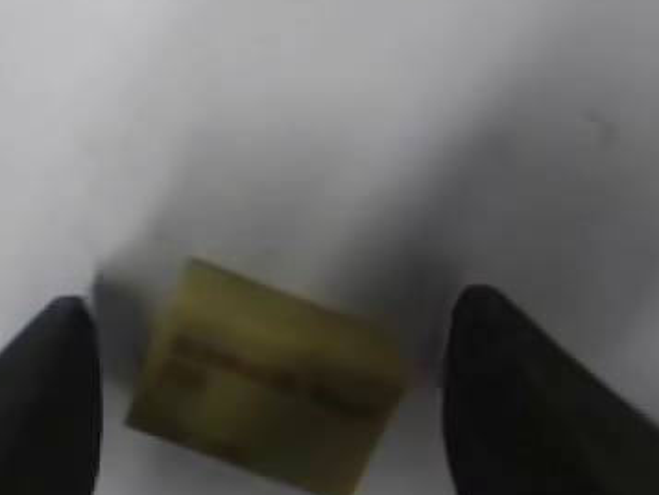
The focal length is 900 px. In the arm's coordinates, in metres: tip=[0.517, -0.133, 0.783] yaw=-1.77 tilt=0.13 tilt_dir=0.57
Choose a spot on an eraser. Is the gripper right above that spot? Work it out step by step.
Eraser: pixel (266, 379)
Where the gripper would land: (276, 366)
Error right in the image ~ -0.001 m
Error up in the image ~ 0.005 m
Image right, in the arm's axes = (cos(yaw), sin(yaw)) = (cos(-1.77), sin(-1.77)) = (-0.198, -0.980)
Image up, in the arm's axes = (-sin(yaw), cos(yaw)) = (0.980, -0.198)
Move = error right * image right + error up * image up = -0.001 * (-0.198, -0.980) + 0.005 * (0.980, -0.198) = (0.005, 0.000) m
New position = tip + move = (0.517, -0.133) + (0.005, 0.000) = (0.522, -0.133) m
Length of the move = sqrt(0.005**2 + 0.000**2) = 0.005 m
Lined up (within 0.02 m)? 0.005 < 0.02, so yes
